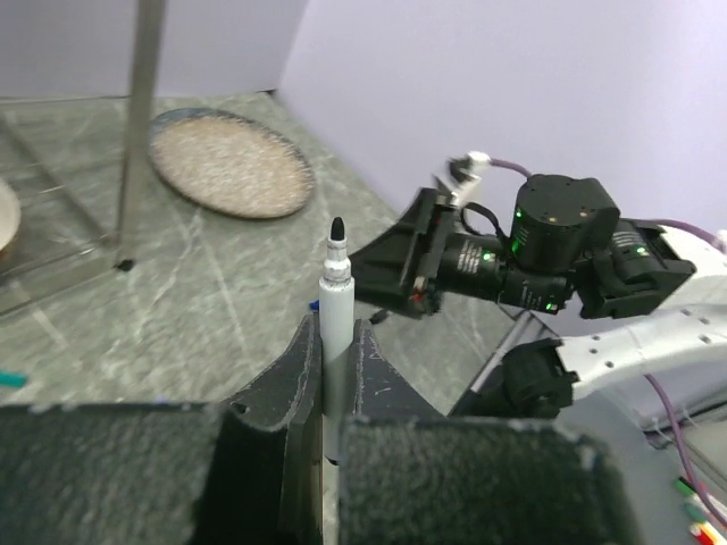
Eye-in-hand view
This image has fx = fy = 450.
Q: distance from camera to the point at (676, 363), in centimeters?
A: Somewhere near 48.4 cm.
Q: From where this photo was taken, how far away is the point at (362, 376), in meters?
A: Around 0.093 m.
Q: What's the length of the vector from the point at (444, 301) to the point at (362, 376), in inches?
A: 26.6 in
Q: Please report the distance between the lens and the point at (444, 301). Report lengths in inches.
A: Close to 29.7 in.
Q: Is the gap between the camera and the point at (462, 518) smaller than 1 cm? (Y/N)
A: N
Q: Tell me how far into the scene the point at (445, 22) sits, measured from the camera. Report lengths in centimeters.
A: Its depth is about 73.5 cm.
